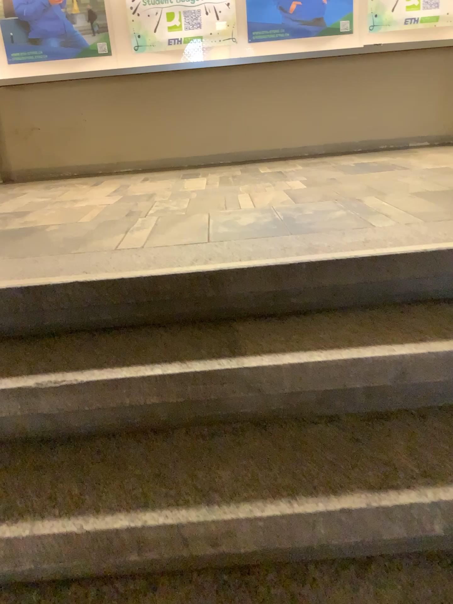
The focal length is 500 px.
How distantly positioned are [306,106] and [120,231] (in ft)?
9.32

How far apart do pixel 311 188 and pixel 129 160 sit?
226 cm

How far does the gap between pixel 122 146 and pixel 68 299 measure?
316cm

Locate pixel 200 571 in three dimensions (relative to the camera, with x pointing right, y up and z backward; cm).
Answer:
(-5, -57, -104)

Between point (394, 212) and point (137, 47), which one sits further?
point (137, 47)

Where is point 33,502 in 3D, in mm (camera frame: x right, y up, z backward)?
(-400, -430, -1043)

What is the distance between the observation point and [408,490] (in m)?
0.99

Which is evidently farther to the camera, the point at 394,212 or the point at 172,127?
the point at 172,127

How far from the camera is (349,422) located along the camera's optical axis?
48.0 inches

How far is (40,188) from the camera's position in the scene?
364cm

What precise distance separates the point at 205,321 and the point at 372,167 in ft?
7.15

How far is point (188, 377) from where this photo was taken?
117 centimetres

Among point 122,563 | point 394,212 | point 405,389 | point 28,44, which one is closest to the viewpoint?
point 122,563

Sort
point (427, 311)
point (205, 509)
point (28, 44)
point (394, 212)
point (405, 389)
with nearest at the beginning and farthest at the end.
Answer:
point (205, 509), point (405, 389), point (427, 311), point (394, 212), point (28, 44)

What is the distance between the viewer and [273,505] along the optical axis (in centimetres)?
98

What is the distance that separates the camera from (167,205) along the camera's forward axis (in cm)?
243

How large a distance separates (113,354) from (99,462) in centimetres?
27

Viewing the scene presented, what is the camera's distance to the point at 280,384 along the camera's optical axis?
1.18 m

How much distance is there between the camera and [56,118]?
4195 mm

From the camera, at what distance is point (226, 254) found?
59.5 inches

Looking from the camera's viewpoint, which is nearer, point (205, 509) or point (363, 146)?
point (205, 509)

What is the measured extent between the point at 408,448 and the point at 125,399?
65 centimetres

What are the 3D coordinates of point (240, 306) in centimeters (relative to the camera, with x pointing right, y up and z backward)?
(4, -3, -144)
